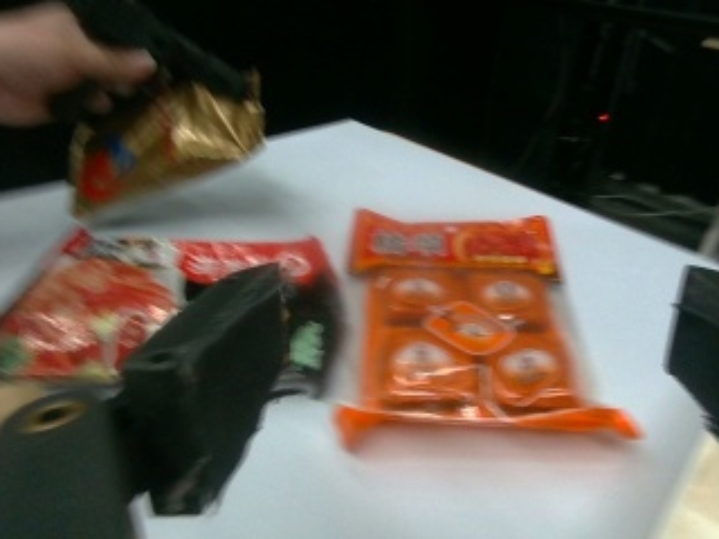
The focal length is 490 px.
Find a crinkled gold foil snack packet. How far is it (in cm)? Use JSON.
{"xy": [185, 129], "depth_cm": 40.8}
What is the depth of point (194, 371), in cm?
6.3
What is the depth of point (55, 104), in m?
0.378
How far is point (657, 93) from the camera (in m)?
2.001
